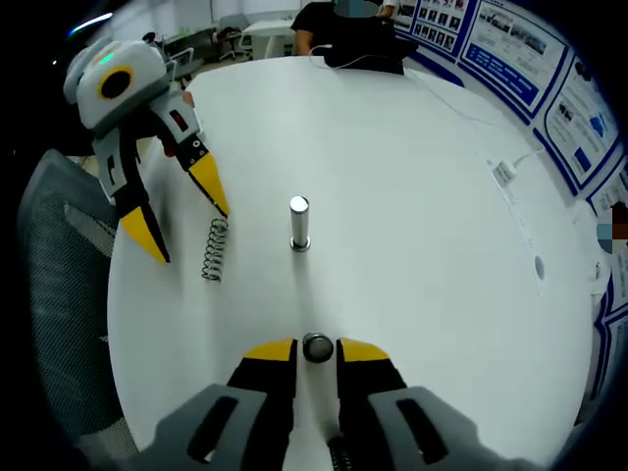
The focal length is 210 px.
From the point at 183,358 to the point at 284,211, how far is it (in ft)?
0.525

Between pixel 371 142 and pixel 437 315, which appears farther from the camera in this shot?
pixel 371 142

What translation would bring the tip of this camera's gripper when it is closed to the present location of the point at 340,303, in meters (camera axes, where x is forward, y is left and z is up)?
(0.031, -0.014, 0.015)

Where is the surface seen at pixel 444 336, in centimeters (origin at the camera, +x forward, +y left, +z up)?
(14.7, -11.4, -8.3)

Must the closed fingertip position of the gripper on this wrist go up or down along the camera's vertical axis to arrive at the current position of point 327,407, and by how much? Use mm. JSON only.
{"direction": "down", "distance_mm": 63}

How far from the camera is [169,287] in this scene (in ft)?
0.487

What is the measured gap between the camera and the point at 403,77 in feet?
1.307

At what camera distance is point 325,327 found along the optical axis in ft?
0.485

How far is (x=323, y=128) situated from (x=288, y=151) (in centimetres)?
6.7

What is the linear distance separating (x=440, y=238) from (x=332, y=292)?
12.6cm

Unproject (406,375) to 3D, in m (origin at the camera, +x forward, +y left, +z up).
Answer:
(0.133, -0.073, -0.108)

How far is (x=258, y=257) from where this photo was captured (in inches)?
6.58

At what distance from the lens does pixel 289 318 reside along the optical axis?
0.149 m

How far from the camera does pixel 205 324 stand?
140mm

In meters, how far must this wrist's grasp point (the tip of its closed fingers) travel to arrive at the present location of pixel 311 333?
0.020

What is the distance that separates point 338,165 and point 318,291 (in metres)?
0.138

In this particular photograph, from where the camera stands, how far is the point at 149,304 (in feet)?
0.456

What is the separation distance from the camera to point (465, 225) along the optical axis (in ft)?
0.650

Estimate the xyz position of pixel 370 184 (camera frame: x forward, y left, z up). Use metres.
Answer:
(0.208, -0.056, 0.061)

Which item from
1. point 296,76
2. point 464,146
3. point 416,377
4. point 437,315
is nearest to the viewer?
point 416,377

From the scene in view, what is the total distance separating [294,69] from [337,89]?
155 millimetres

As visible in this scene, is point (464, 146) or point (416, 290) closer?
point (416, 290)

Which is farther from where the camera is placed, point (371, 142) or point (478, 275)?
point (371, 142)

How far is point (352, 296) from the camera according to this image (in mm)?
159

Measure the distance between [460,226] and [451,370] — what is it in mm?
156

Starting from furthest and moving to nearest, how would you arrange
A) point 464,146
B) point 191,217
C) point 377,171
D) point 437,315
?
point 464,146, point 377,171, point 191,217, point 437,315

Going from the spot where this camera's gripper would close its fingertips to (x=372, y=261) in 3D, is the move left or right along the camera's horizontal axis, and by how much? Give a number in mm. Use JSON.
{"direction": "right", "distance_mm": 43}
